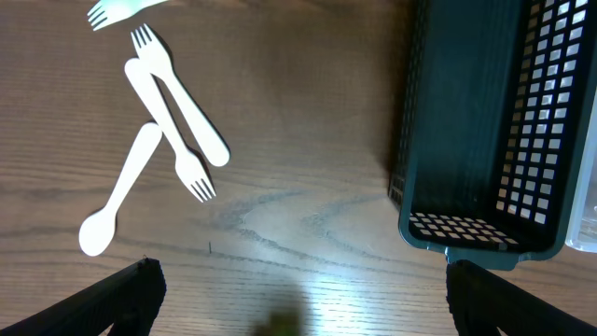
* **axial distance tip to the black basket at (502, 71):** 24.2 cm.
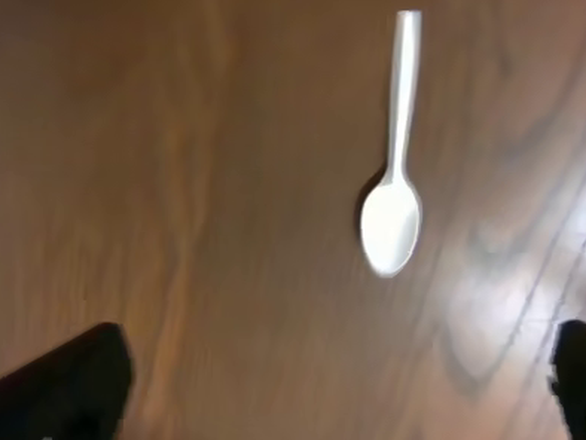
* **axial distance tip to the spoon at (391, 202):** 21.3 cm.
